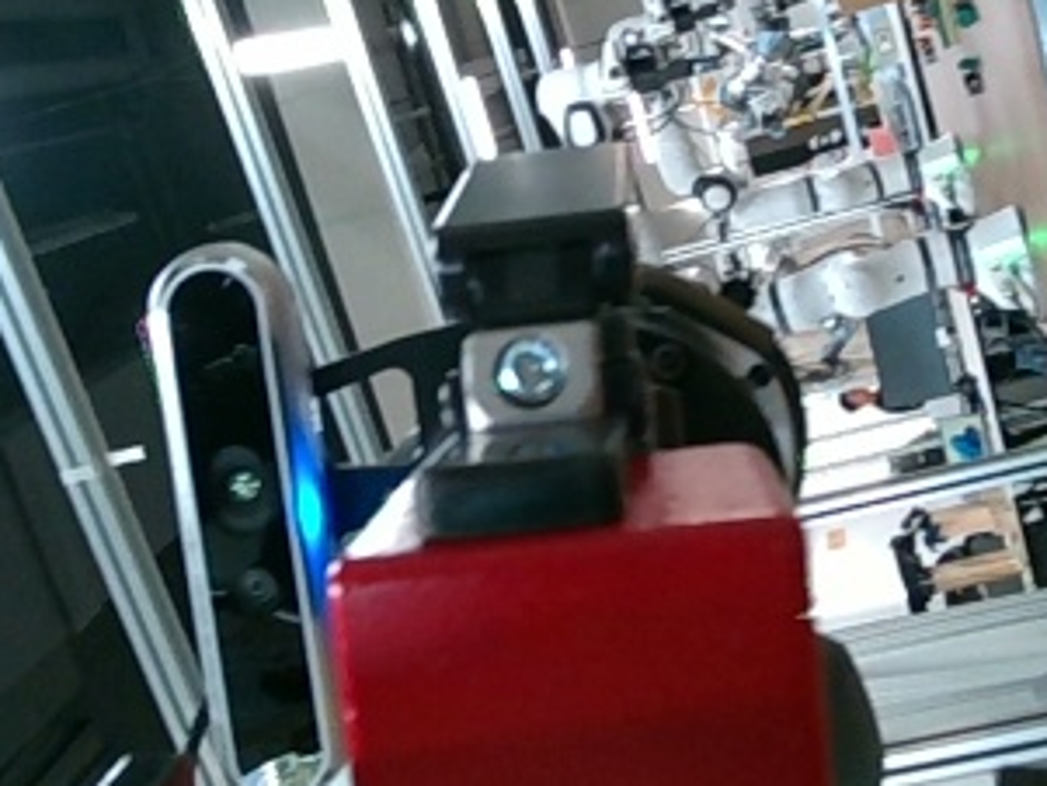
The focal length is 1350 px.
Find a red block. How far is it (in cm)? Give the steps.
Pixel: (586, 711)
Edges: (356, 764), (822, 708)
Apparent size = √((822 − 356)² + (764 − 708)²) = 469 px
Real size ≈ 5.2 cm
Distance = focal length × real size ÷ apparent size = 1350 × 5.2 ÷ 469 = 15.0 cm
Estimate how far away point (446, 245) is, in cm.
17.5
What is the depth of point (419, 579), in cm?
14.7
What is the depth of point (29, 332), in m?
1.353
